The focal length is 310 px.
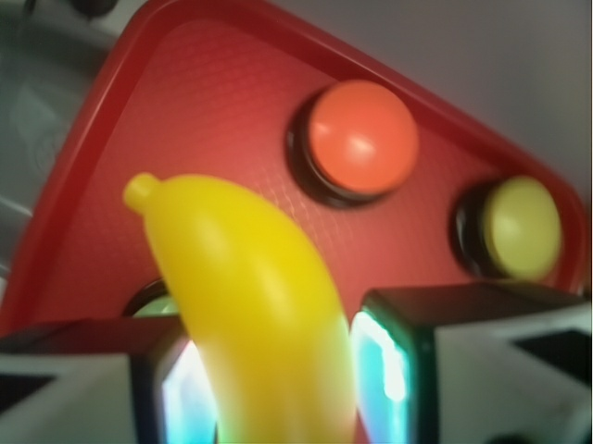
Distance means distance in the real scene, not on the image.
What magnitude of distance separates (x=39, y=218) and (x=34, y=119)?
0.253 ft

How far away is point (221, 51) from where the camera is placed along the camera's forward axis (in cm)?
19.4

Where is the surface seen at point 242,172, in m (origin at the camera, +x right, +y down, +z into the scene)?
(-0.025, -0.035, 0.198)

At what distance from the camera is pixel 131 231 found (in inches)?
7.30

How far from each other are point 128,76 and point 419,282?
239mm

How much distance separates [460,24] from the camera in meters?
0.235

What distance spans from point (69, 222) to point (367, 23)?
0.245 metres

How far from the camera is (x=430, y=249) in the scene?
0.224 meters

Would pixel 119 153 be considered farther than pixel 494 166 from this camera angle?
No

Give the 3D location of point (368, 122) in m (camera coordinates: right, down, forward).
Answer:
(0.051, -0.061, 0.178)

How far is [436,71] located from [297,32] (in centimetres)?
11.7

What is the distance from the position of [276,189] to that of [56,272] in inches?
5.74

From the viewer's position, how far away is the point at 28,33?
17.8cm

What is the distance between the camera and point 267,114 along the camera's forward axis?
20.0cm

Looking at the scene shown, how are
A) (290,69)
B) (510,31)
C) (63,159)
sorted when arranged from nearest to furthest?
(63,159)
(290,69)
(510,31)

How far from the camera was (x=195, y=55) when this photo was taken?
0.191 metres

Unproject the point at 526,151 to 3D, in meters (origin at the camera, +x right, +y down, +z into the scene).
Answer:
(0.208, -0.064, 0.243)

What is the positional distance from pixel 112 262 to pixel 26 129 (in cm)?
10.9

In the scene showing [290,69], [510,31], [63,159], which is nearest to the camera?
[63,159]

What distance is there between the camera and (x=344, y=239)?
0.692ft

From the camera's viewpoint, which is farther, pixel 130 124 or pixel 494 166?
pixel 494 166

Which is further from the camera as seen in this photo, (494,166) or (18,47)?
(494,166)

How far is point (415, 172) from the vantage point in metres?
0.221
